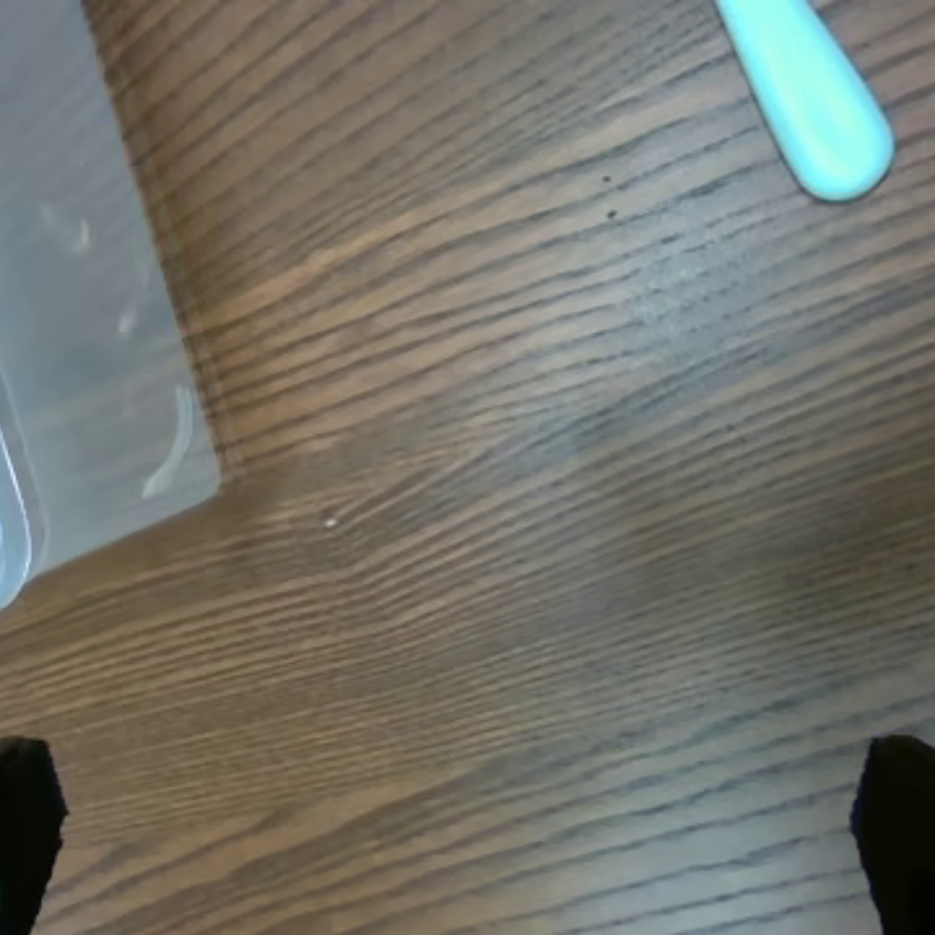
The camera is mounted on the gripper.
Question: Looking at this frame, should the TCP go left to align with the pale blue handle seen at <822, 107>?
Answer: nope

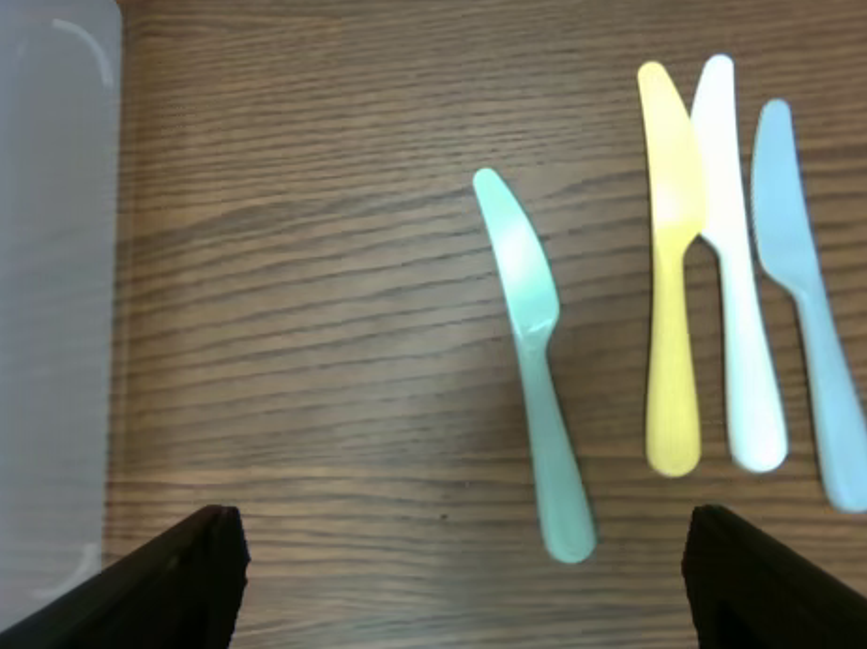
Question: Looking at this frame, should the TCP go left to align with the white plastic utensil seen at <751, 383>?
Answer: nope

